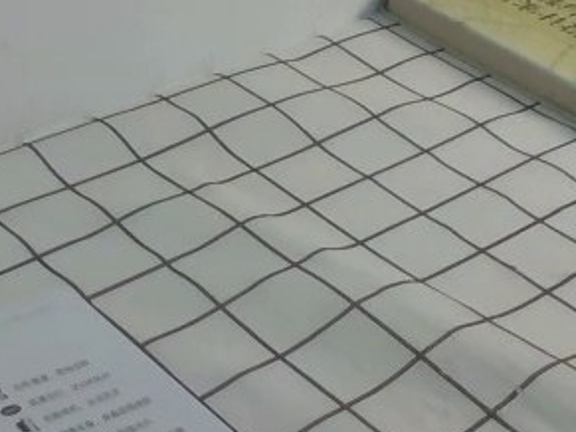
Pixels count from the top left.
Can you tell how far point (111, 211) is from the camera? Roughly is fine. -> approx. 65 cm
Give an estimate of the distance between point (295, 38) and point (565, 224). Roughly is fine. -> approx. 22 cm
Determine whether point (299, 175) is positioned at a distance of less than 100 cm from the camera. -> yep
